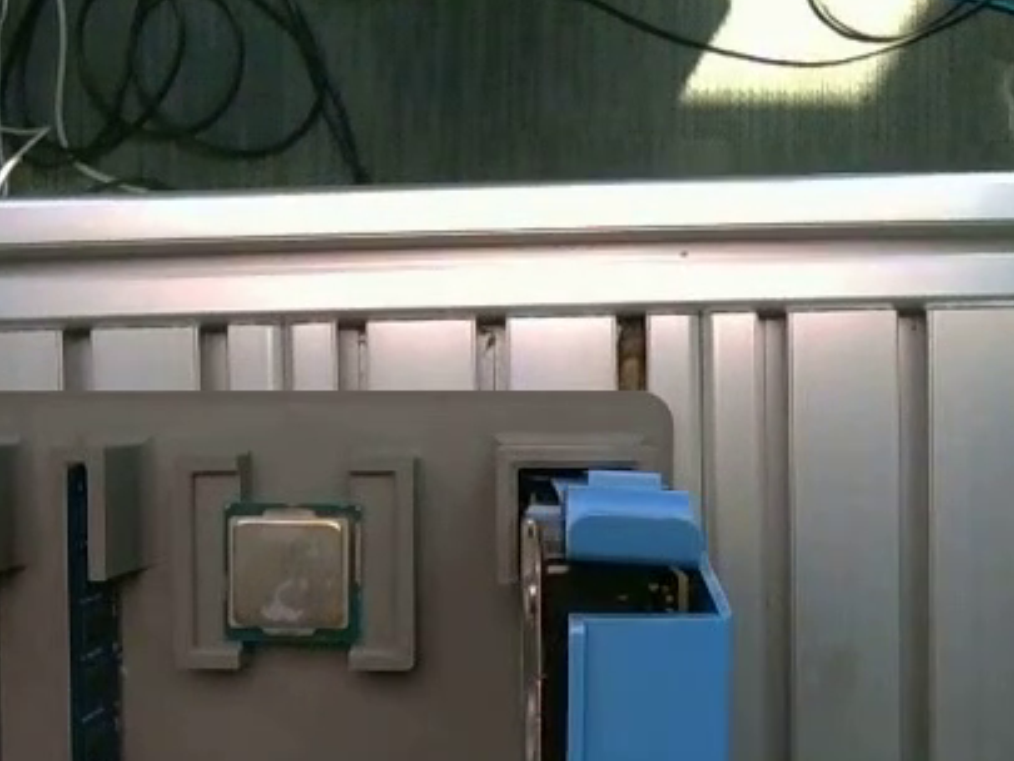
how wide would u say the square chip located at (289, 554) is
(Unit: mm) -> Looks like 34 millimeters.
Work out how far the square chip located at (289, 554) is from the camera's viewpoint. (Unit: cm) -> 26.4 centimeters from the camera.
